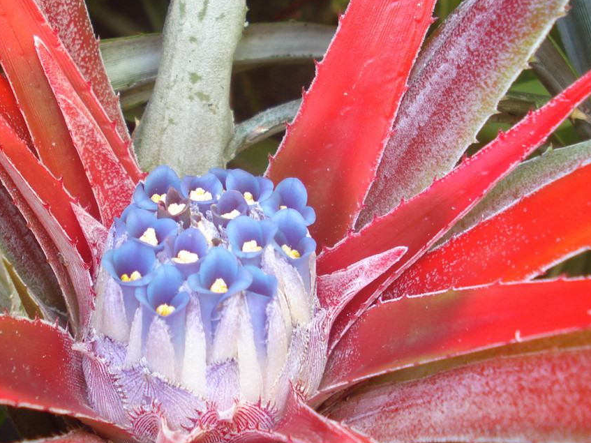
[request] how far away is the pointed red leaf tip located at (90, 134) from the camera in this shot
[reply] Estimated at 278 millimeters.
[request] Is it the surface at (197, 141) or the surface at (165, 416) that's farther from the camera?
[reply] The surface at (197, 141), by depth.
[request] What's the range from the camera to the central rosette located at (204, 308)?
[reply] It's about 236 millimeters away.
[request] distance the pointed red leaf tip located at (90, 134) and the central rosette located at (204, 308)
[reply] Close to 80 millimeters.
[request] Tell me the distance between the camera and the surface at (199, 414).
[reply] The camera is 239 millimeters from the surface at (199, 414).
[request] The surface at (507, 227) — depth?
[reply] Roughly 260 millimeters from the viewpoint.
